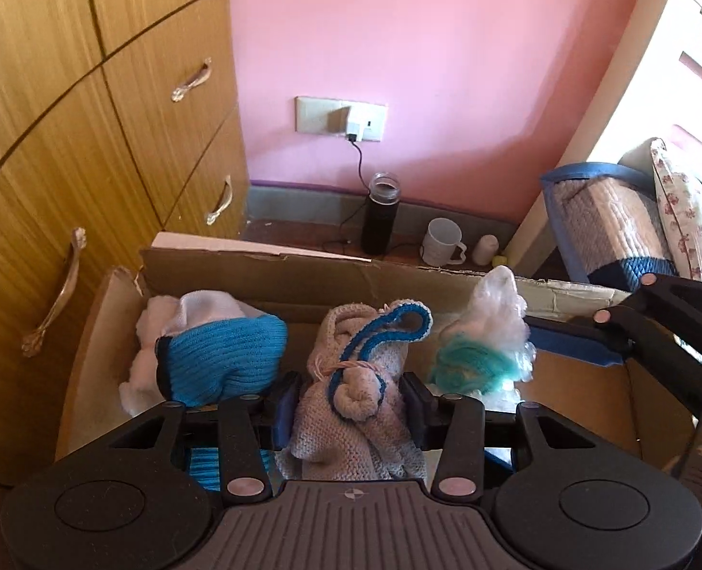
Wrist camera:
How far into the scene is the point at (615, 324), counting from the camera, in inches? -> ~4.7 inches.
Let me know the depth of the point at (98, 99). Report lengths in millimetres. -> ~222 millimetres.
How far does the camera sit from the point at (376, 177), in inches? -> ~27.7 inches.
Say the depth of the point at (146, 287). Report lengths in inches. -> ~7.6 inches.
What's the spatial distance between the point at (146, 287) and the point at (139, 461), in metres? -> ~0.157 metres.
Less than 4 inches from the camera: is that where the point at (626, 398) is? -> Nope.
